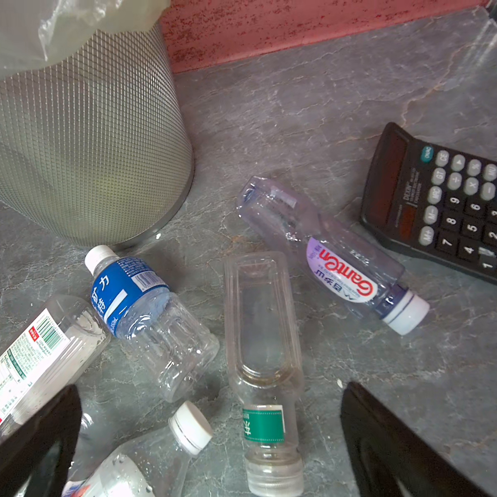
Which side of the black calculator is the blue-labelled bottle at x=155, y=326 on in the image, left or right?
left
Is the black calculator down or up from the white cap at x=191, y=428 as it appears in the image?
up
The white cap at x=191, y=428 doesn't move. Which way, right or left, does the black calculator need to travel in the image to reach it?
left
